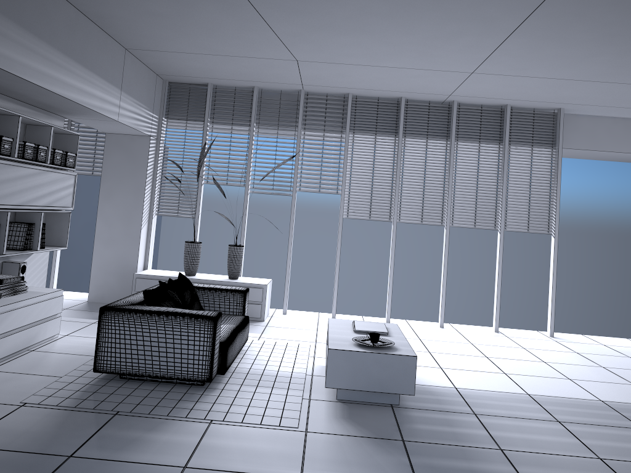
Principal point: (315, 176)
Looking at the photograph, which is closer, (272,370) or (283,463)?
(283,463)

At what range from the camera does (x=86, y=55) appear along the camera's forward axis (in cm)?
521

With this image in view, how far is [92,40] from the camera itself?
17.4 feet

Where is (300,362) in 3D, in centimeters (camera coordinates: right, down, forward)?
(-14, 170, 495)

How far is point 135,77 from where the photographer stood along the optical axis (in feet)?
21.4

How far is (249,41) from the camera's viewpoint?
18.1ft

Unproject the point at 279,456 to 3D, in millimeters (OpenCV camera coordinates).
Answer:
(-200, 1557, 3020)

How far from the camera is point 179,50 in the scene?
6036 mm

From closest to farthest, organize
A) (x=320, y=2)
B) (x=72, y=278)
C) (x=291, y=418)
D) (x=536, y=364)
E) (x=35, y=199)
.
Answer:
(x=291, y=418)
(x=320, y=2)
(x=35, y=199)
(x=536, y=364)
(x=72, y=278)

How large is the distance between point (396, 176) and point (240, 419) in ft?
14.6

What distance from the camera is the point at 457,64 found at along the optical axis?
18.9ft

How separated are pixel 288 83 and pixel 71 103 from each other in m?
2.87

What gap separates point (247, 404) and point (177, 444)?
2.51ft

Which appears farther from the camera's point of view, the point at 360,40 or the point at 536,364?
the point at 536,364

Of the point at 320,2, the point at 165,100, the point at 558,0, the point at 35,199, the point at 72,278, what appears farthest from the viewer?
the point at 72,278

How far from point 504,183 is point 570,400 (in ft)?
11.0

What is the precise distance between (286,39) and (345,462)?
3804 mm

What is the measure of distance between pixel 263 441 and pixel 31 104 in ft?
13.2

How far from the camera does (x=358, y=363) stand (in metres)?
3.95

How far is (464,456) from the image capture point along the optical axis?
3205 mm

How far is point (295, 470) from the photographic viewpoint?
2.86m

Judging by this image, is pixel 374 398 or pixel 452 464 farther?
pixel 374 398

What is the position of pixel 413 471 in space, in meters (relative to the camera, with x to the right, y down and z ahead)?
(0.54, 1.61, 2.96)
